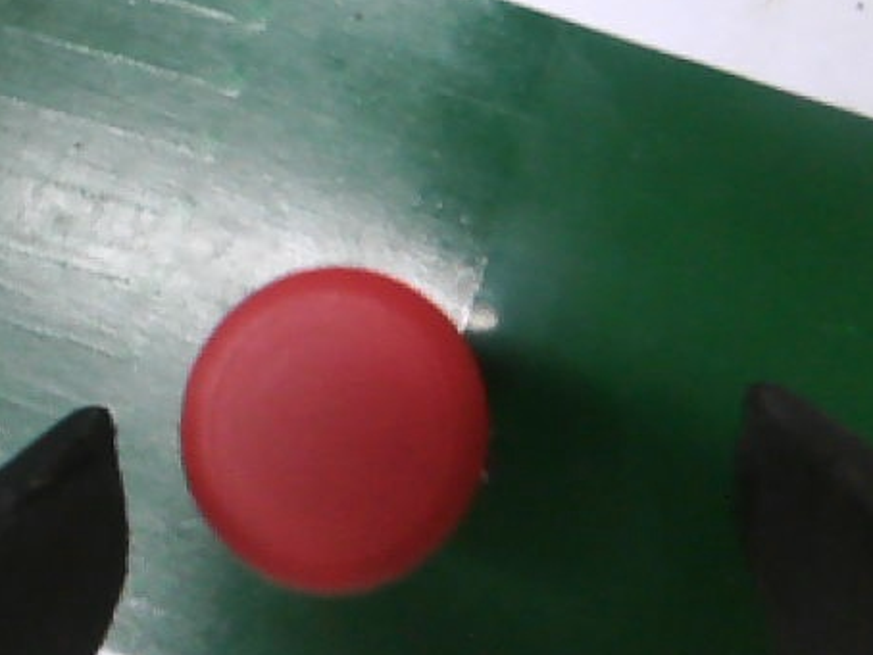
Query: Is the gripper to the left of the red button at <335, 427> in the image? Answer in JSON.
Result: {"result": false}
